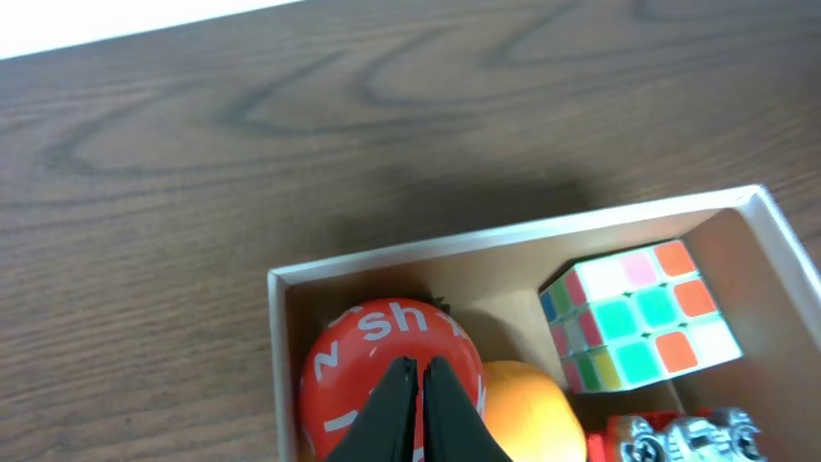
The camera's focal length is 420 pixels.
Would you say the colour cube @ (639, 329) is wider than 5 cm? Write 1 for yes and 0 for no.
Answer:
1
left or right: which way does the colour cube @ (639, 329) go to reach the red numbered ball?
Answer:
left
